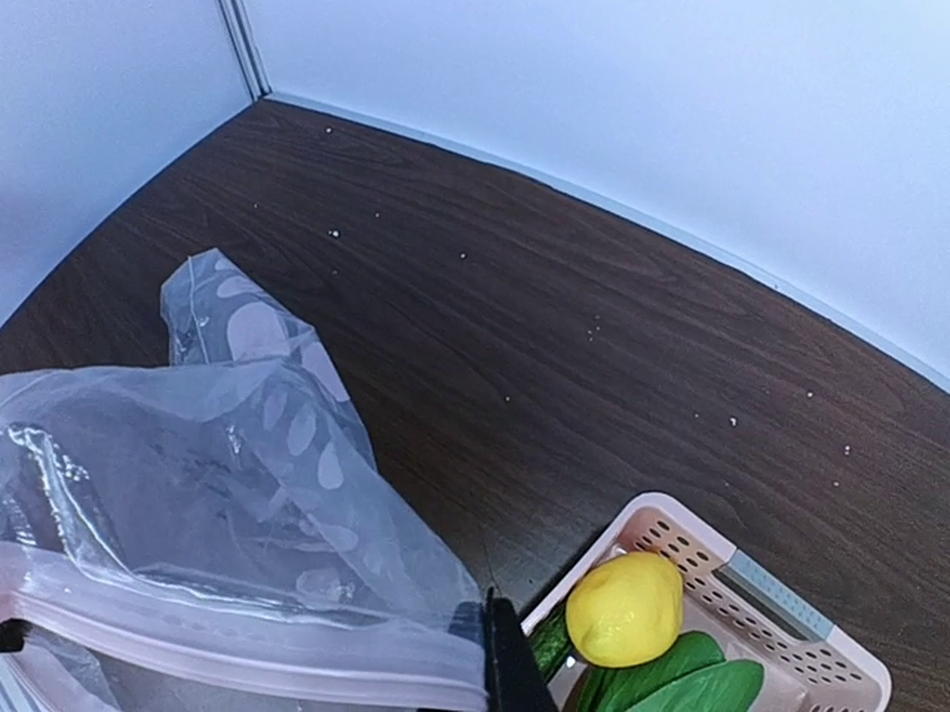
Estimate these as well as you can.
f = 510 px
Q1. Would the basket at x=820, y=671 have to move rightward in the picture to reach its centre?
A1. no

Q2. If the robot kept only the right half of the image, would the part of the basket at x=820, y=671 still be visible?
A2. yes

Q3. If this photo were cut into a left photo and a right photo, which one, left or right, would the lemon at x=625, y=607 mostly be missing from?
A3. left

